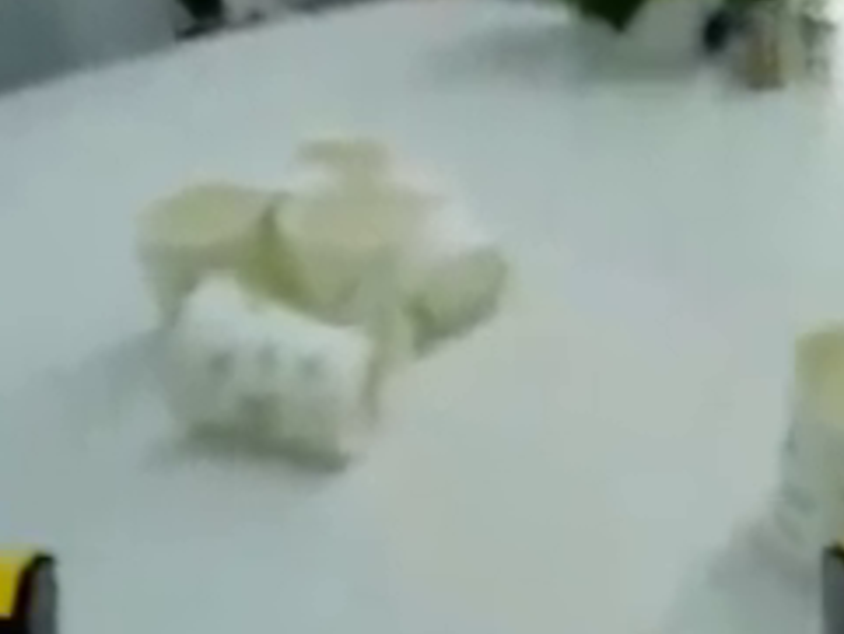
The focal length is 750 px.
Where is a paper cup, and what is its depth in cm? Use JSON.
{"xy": [201, 229], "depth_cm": 36.8}
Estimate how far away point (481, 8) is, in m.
1.268
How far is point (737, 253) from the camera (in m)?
0.479
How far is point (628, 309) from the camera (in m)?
0.429
